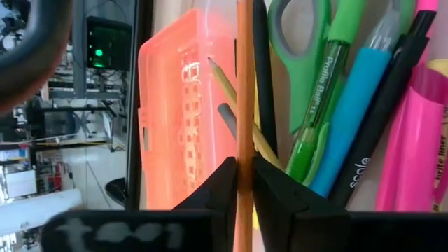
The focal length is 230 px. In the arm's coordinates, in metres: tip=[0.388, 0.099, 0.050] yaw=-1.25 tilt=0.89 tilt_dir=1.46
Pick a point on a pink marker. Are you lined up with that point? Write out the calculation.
Pink marker: pixel (413, 140)
Going straight down, the gripper lands at: (287, 160)
Offset right in the image ~ 0.058 m
Offset up in the image ~ 0.015 m
Image right, in the arm's axes = (cos(yaw), sin(yaw)) = (cos(-1.25), sin(-1.25)) = (0.315, -0.949)
Image up, in the arm's axes = (-sin(yaw), cos(yaw)) = (0.949, 0.315)
Move = offset right * image right + offset up * image up = 0.058 * (0.315, -0.949) + 0.015 * (0.949, 0.315) = (0.033, -0.050) m
New position = tip + move = (0.388, 0.099) + (0.033, -0.050) = (0.421, 0.049) m
Length of the move = sqrt(0.033**2 + (-0.050)**2) = 0.060 m
Lined up (within 0.02 m)? 0.060 >= 0.02, so no
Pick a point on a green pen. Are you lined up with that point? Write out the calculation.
Green pen: pixel (318, 105)
Going straight down, the gripper lands at: (287, 160)
Offset right in the image ~ 0.021 m
Offset up in the image ~ 0.030 m
Image right, in the arm's axes = (cos(yaw), sin(yaw)) = (cos(-1.25), sin(-1.25)) = (0.315, -0.949)
Image up, in the arm's axes = (-sin(yaw), cos(yaw)) = (0.949, 0.315)
Move = offset right * image right + offset up * image up = 0.021 * (0.315, -0.949) + 0.030 * (0.949, 0.315) = (0.035, -0.010) m
New position = tip + move = (0.388, 0.099) + (0.035, -0.010) = (0.423, 0.089) m
Length of the move = sqrt(0.035**2 + (-0.010)**2) = 0.036 m
Lined up (within 0.02 m)? 0.036 >= 0.02, so no
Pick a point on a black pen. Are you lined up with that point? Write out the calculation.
Black pen: pixel (381, 120)
Going straight down, the gripper lands at: (287, 160)
Offset right in the image ~ 0.046 m
Offset up in the image ~ 0.022 m
Image right, in the arm's axes = (cos(yaw), sin(yaw)) = (cos(-1.25), sin(-1.25)) = (0.315, -0.949)
Image up, in the arm's axes = (-sin(yaw), cos(yaw)) = (0.949, 0.315)
Move = offset right * image right + offset up * image up = 0.046 * (0.315, -0.949) + 0.022 * (0.949, 0.315) = (0.035, -0.037) m
New position = tip + move = (0.388, 0.099) + (0.035, -0.037) = (0.423, 0.062) m
Length of the move = sqrt(0.035**2 + (-0.037)**2) = 0.051 m
Lined up (within 0.02 m)? 0.051 >= 0.02, so no
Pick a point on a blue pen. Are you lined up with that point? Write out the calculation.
Blue pen: pixel (357, 105)
Going straight down, the gripper lands at: (287, 160)
Offset right in the image ~ 0.038 m
Offset up in the image ~ 0.029 m
Image right, in the arm's axes = (cos(yaw), sin(yaw)) = (cos(-1.25), sin(-1.25)) = (0.315, -0.949)
Image up, in the arm's axes = (-sin(yaw), cos(yaw)) = (0.949, 0.315)
Move = offset right * image right + offset up * image up = 0.038 * (0.315, -0.949) + 0.029 * (0.949, 0.315) = (0.039, -0.027) m
New position = tip + move = (0.388, 0.099) + (0.039, -0.027) = (0.427, 0.072) m
Length of the move = sqrt(0.039**2 + (-0.027)**2) = 0.047 m
Lined up (within 0.02 m)? 0.047 >= 0.02, so no
